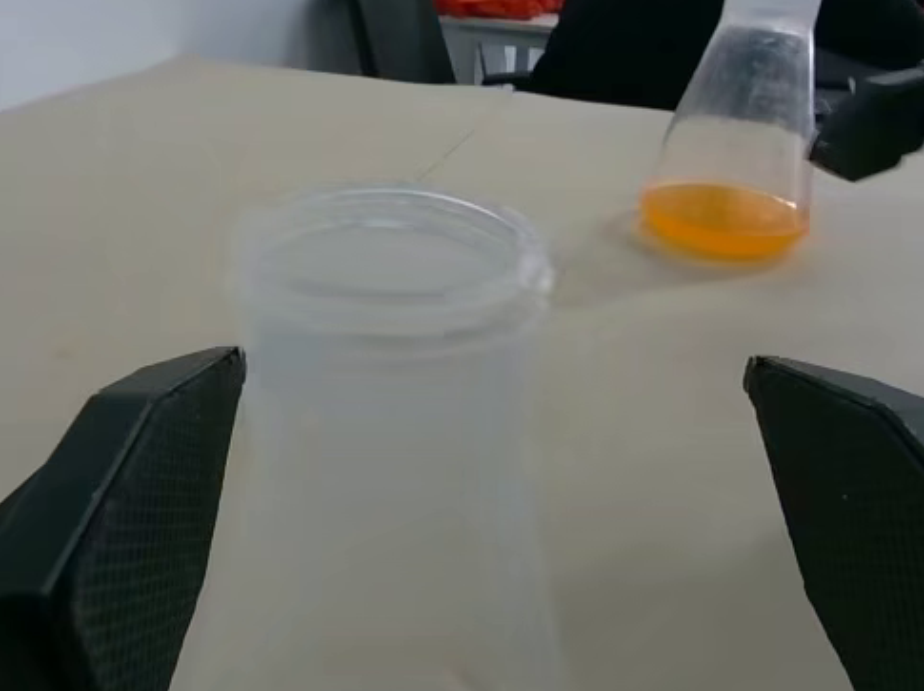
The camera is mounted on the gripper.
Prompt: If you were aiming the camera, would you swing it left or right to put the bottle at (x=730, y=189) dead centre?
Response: right

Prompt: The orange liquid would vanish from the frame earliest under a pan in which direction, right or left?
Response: left

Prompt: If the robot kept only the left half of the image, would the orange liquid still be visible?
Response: no

